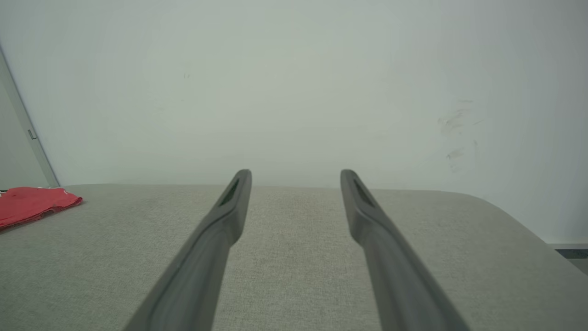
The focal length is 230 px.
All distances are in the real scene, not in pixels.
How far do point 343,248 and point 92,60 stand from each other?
2.768 ft

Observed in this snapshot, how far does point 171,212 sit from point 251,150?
312mm

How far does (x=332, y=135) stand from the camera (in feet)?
2.08

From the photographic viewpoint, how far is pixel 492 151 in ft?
1.99

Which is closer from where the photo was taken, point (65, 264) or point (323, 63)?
point (65, 264)

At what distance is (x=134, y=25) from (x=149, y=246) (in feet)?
1.96

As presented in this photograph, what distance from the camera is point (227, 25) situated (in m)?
0.56

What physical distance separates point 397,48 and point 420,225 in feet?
1.40

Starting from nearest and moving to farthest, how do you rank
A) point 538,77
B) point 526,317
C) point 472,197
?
point 526,317 → point 472,197 → point 538,77

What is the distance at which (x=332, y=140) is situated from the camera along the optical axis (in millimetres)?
642

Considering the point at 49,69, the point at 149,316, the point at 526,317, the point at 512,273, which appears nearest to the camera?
the point at 149,316

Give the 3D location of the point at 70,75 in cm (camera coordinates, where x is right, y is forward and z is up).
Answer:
(-68.4, 65.0, 27.1)

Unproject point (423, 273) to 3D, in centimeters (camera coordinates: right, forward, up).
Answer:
(3.6, 6.0, -3.0)

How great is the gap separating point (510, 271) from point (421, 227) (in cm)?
11.6

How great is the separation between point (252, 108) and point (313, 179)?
0.28 metres

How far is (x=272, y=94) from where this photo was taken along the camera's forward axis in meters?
0.61

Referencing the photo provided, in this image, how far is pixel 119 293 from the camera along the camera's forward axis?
0.25m

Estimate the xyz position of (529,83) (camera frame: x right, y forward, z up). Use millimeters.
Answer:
(598, 536, 202)

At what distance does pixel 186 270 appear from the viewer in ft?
0.20

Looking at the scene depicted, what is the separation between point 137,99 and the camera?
65.7cm

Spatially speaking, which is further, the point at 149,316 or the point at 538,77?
the point at 538,77

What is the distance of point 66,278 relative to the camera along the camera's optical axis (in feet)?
0.89

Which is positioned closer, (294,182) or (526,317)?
(526,317)
